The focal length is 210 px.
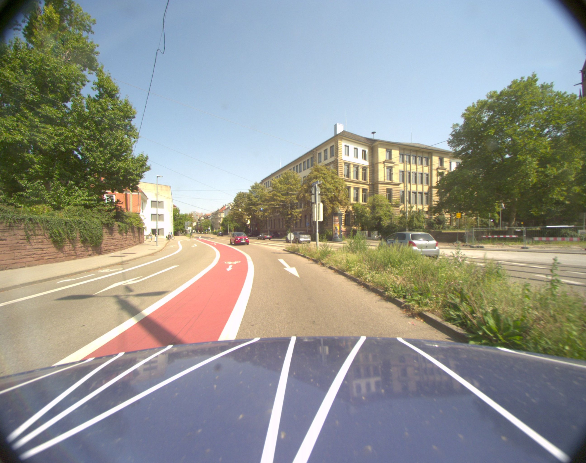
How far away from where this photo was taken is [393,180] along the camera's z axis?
4220 centimetres

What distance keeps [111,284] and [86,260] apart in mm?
8609

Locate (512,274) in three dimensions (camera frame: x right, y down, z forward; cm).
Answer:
(836, 156, 790)

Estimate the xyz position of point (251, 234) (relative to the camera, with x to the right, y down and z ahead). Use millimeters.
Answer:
(-13715, 87, 65628)

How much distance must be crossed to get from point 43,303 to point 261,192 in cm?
5407

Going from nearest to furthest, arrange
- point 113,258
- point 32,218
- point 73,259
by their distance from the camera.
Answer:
1. point 32,218
2. point 73,259
3. point 113,258

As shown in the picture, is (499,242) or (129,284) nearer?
(129,284)

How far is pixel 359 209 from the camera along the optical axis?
1475 inches

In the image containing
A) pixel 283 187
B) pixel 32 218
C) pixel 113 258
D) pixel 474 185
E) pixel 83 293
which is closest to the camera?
pixel 83 293

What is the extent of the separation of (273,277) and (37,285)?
8.43 meters

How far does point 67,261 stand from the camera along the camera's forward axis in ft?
39.1

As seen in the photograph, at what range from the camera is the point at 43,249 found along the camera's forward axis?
10.6m

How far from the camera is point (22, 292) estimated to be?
6754 millimetres

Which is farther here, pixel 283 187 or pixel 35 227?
pixel 283 187

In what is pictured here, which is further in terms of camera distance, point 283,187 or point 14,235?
point 283,187

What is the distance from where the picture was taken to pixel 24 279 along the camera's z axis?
8.05 m

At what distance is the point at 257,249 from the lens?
19.5 metres

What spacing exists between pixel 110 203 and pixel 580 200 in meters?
49.9

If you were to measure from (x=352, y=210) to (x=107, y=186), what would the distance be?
3540 cm

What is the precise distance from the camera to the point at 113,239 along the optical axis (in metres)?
16.9

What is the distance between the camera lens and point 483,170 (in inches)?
1191

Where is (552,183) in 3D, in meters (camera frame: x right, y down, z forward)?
(29.30, -5.69, 23.34)

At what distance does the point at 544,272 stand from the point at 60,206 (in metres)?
30.3
